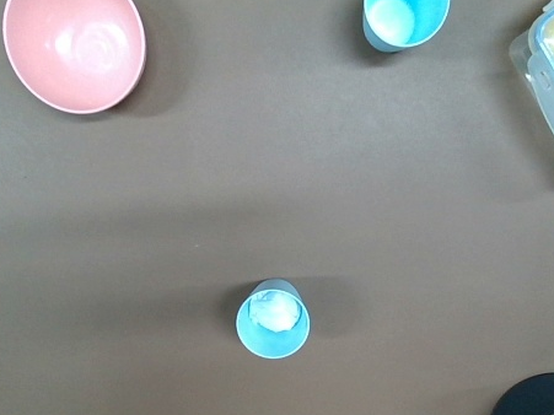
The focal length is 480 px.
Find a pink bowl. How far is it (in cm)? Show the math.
Pixel: (73, 28)
Edge pixels: (5, 45), (144, 45)
Size in pixels = 144 - 5 = 139 px
Actual size ≈ 13.3 cm
Distance = focal length * actual size / size in pixels = 480 * 13.3 / 139 = 45.9 cm
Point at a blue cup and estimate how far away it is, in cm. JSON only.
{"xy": [273, 319], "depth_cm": 56.0}
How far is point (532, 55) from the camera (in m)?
0.464
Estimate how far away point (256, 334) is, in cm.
54.5
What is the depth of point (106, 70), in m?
0.501
